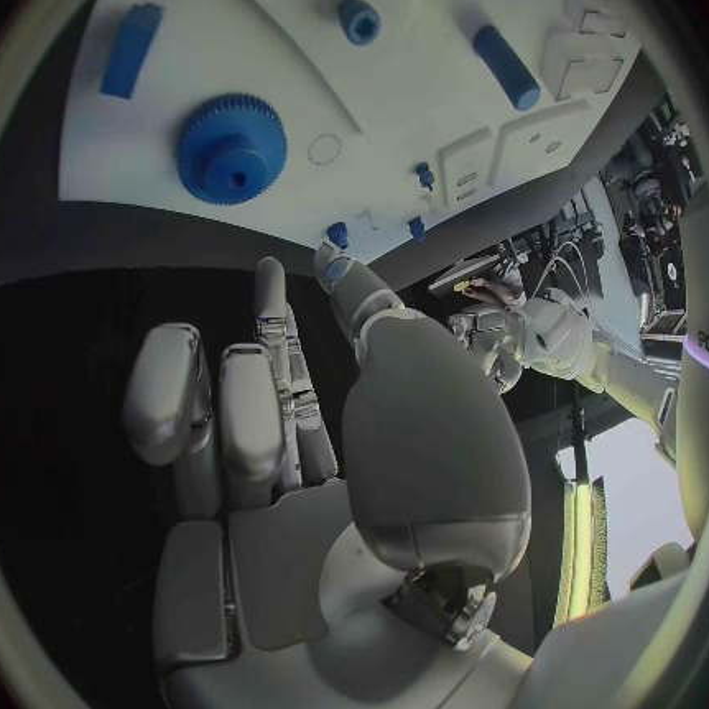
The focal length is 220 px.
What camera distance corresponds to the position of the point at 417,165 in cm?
17.0

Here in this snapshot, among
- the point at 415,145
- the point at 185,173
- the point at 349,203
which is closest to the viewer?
the point at 185,173

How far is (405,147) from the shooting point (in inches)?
5.69

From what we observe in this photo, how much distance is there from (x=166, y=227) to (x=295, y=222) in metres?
0.115

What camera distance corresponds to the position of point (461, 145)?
0.149 meters

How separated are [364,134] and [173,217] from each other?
145mm

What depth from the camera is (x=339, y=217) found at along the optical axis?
0.214 m

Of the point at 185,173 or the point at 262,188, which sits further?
the point at 262,188

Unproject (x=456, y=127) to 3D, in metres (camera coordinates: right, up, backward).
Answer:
(0.084, 0.145, -0.132)

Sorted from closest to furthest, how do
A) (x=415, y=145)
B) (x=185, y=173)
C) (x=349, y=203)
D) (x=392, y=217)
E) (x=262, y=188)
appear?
(x=185, y=173), (x=262, y=188), (x=415, y=145), (x=349, y=203), (x=392, y=217)

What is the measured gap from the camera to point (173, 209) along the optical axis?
10.8 centimetres

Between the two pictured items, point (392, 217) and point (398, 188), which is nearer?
point (398, 188)

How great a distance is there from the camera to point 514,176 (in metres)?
0.216

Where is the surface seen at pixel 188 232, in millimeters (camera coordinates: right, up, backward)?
(-139, 83, -144)

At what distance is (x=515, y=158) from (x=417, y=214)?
13.8 cm

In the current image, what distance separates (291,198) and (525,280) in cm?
156.9

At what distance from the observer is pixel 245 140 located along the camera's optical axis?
8.0cm

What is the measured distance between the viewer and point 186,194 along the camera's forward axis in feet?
0.341

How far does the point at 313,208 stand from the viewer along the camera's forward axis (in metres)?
0.182

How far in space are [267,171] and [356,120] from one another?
0.178ft

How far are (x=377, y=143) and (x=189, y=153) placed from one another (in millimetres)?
112

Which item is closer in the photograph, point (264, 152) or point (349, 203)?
point (264, 152)

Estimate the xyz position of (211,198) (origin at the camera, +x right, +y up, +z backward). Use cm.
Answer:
(-7.9, 7.1, -9.7)
